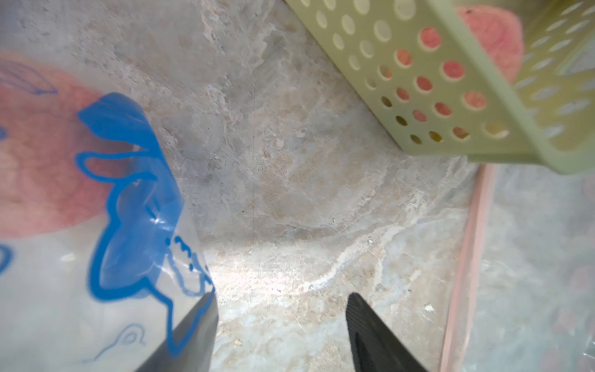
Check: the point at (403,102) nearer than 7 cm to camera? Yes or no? no
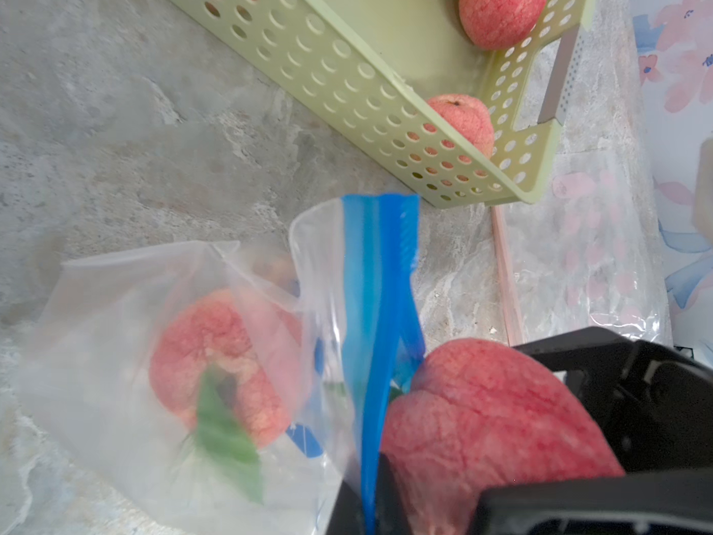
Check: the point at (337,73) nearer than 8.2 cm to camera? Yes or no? no
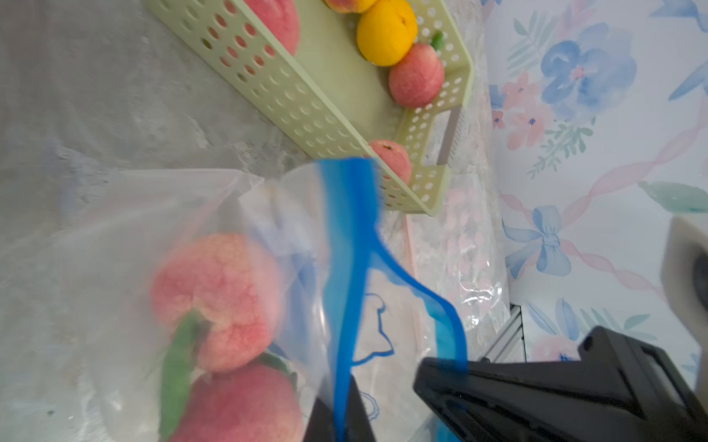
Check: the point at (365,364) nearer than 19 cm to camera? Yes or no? no
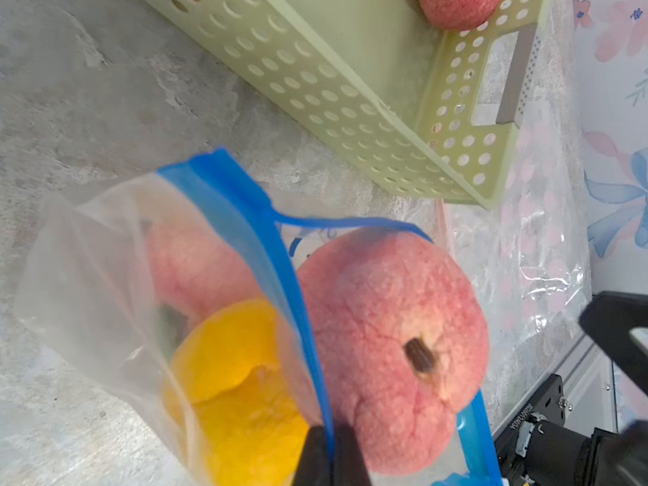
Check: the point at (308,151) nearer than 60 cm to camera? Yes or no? yes
